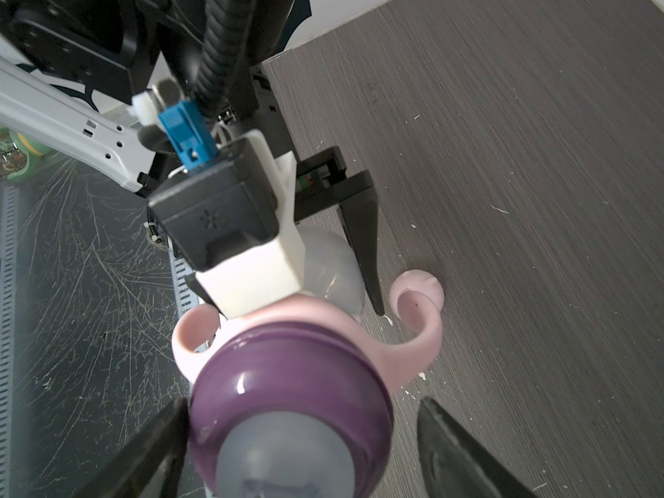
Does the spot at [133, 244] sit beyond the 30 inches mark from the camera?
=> no
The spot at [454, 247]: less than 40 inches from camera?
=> yes
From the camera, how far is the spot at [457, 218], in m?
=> around 0.423 metres
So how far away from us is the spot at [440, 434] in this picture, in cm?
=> around 8.2 centimetres
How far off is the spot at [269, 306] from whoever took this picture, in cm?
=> around 9.5 centimetres
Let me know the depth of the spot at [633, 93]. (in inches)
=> around 17.2 inches
